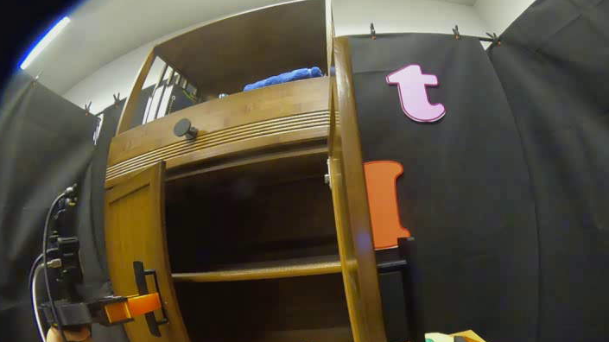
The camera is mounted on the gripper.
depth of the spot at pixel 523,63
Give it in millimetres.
826 millimeters

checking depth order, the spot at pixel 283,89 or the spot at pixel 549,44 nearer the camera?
the spot at pixel 283,89

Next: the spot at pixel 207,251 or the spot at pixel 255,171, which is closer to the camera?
the spot at pixel 255,171

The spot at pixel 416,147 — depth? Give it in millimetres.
915 millimeters

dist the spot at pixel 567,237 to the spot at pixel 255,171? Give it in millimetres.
973 millimeters

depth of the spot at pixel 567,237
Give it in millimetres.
567 millimeters

